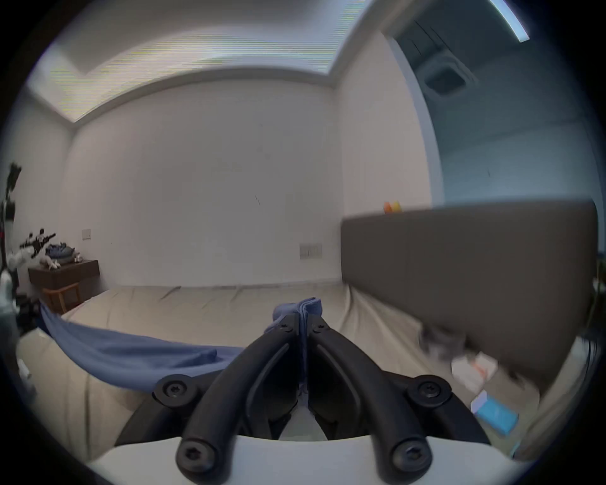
Estimate the real-world distance between the surface at 274,174 and the surface at 391,359. Give it in cm. 131.8 cm
please estimate depth for the surface at 391,359
Give it in cm. 43.4 cm
Estimate, in the real 3D scene, the distance from the surface at 384,315 to the surface at 251,239. Give it in cm. 99.7 cm
How far into the scene is the surface at 452,254, counting from the camera (cm)? 46.7 cm
How far is the surface at 406,179 from where the picture was taken (cm)? 74.3 cm
depth from camera for the surface at 384,315
Give it in cm. 72.2 cm
